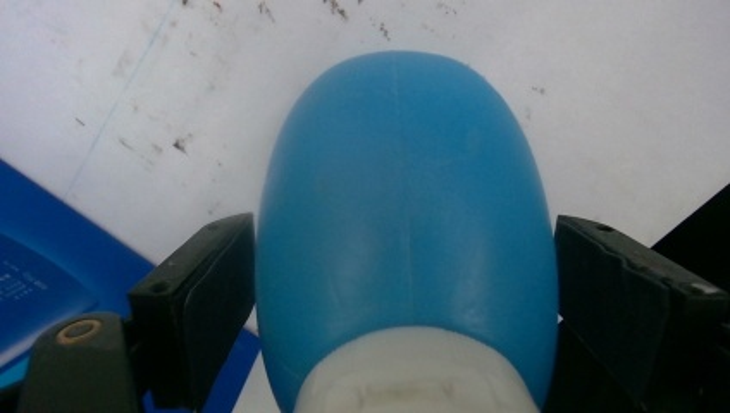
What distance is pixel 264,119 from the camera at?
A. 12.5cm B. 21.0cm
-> B.
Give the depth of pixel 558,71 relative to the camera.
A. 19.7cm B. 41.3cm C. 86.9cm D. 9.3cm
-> A.
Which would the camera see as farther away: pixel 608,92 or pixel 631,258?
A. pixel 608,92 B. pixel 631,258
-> A.
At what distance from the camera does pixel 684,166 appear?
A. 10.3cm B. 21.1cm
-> B.
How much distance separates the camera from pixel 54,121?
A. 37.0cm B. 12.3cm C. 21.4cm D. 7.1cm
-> C.
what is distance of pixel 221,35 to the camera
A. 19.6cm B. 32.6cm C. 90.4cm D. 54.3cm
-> A.
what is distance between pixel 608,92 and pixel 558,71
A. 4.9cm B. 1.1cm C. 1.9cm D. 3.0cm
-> D.
